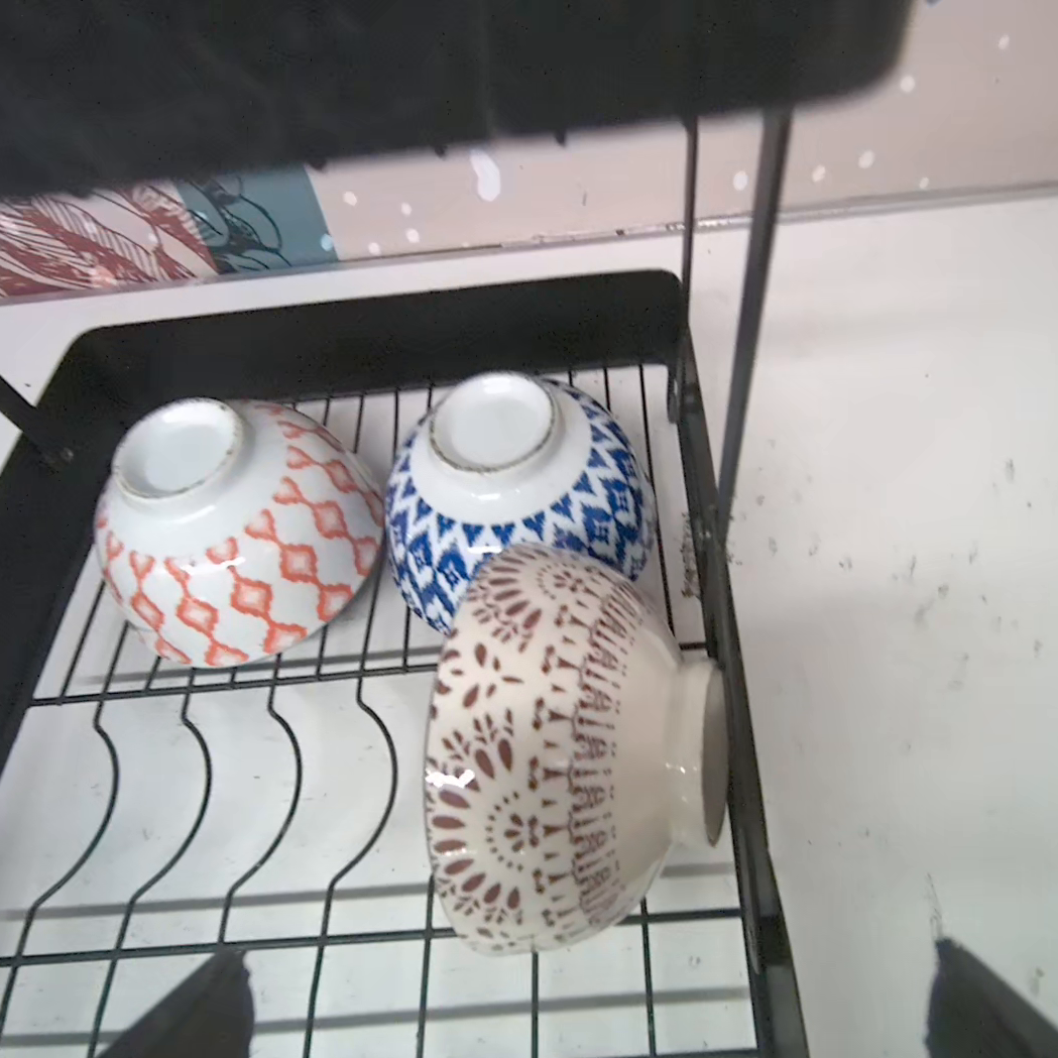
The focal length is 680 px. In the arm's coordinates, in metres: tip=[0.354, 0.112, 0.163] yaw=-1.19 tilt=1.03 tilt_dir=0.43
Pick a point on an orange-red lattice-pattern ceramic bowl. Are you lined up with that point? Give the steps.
Orange-red lattice-pattern ceramic bowl: at (245, 545)
Going straight down, the gripper lands at: (628, 1023)
Error right in the picture ≈ -0.136 m
Error up in the picture ≈ 0.139 m
Picture right, in the arm's axes = (cos(yaw), sin(yaw)) = (cos(-1.19), sin(-1.19)) = (0.372, -0.928)
Picture up, in the arm's axes = (-sin(yaw), cos(yaw)) = (0.928, 0.372)
Move = error right × picture right + error up × picture up = -0.136 × (0.372, -0.928) + 0.139 × (0.928, 0.372) = (0.078, 0.178) m
Target = tip + move = (0.354, 0.112) + (0.078, 0.178) = (0.432, 0.290) m
Length of the move = √(0.078² + 0.178²) = 0.194 m
Lined up (within 0.02 m)? 0.194 ≥ 0.02, so no
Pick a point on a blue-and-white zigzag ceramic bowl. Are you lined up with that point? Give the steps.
Blue-and-white zigzag ceramic bowl: at (531, 491)
Going straight down, the gripper lands at: (628, 1023)
Error right in the picture ≈ -0.029 m
Error up in the picture ≈ 0.149 m
Picture right, in the arm's axes = (cos(yaw), sin(yaw)) = (cos(-1.19), sin(-1.19)) = (0.372, -0.928)
Picture up, in the arm's axes = (-sin(yaw), cos(yaw)) = (0.928, 0.372)
Move = error right × picture right + error up × picture up = -0.029 × (0.372, -0.928) + 0.149 × (0.928, 0.372) = (0.127, 0.082) m
Target = tip + move = (0.354, 0.112) + (0.127, 0.082) = (0.481, 0.194) m
Length of the move = √(0.127² + 0.082²) = 0.151 m
Lined up (within 0.02 m)? 0.151 ≥ 0.02, so no
